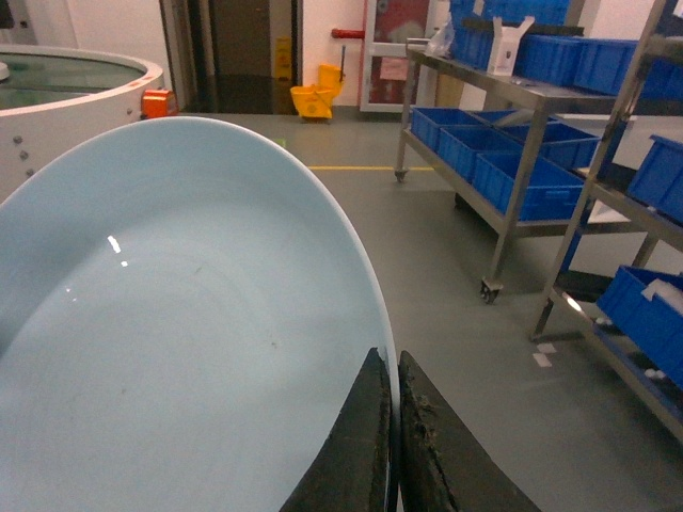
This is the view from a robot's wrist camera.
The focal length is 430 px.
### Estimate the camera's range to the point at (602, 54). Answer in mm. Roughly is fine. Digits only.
1615

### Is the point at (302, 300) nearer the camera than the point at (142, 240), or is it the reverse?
point at (302, 300)

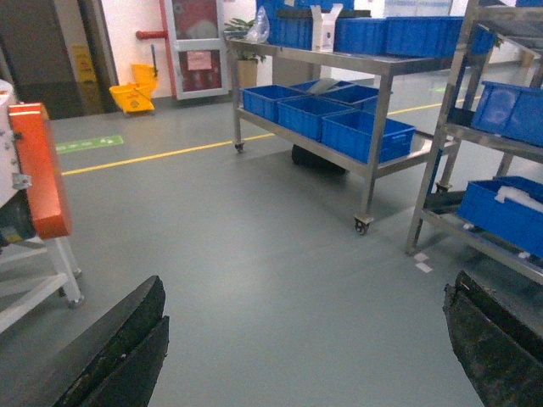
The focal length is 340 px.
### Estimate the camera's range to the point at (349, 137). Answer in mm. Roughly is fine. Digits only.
1834

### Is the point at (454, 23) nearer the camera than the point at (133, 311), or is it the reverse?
point at (133, 311)

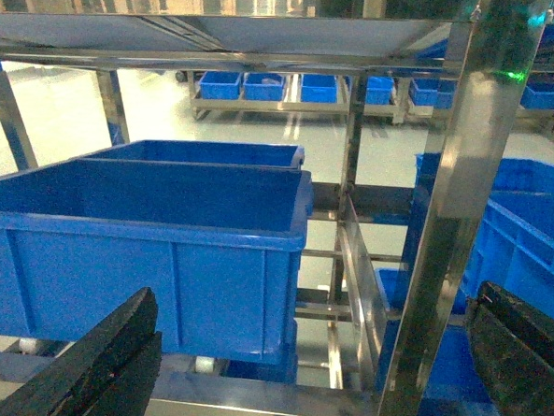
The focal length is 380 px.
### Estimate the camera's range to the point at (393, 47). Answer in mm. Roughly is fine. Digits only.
387

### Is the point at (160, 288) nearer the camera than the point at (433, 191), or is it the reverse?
point at (433, 191)

